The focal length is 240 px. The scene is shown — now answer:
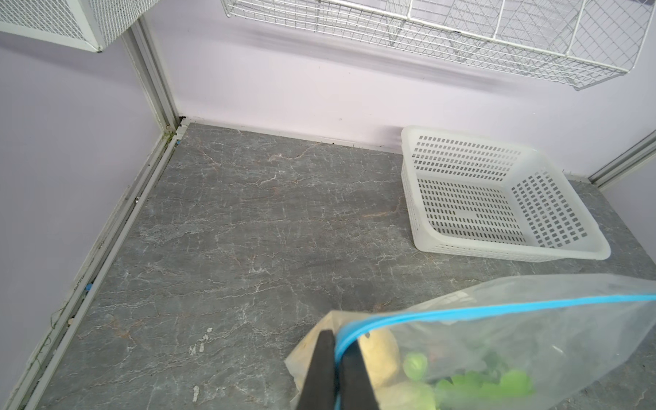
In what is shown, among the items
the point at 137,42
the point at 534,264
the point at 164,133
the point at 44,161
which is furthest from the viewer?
the point at 164,133

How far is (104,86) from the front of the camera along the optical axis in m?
0.415

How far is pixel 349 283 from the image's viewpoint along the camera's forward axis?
1.378 ft

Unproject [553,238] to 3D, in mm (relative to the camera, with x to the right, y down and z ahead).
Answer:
(458, 63, 491)

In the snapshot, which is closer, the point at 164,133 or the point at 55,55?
the point at 55,55

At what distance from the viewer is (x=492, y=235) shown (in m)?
0.520

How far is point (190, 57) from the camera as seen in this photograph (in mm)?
500

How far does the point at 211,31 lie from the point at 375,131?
1.312 feet

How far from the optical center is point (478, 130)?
2.025 ft

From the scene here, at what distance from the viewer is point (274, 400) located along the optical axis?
32.0 cm

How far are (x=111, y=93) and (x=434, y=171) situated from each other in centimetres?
65.6

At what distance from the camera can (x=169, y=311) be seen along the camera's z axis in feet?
1.173

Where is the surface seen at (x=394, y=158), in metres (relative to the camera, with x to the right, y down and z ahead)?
(0.166, -0.108, 0.614)

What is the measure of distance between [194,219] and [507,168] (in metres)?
0.690

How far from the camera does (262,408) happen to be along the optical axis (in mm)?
314

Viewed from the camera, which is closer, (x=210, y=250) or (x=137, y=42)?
(x=210, y=250)

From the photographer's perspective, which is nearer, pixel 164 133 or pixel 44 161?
pixel 44 161

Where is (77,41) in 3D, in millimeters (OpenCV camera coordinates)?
(-200, -122, 200)

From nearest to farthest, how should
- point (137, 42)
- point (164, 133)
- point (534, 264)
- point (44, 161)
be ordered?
point (44, 161), point (137, 42), point (534, 264), point (164, 133)

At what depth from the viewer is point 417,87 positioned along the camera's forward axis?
0.541 meters

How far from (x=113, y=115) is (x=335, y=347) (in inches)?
21.92

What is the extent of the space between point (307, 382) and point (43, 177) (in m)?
0.466

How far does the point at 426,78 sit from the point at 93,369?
0.706m
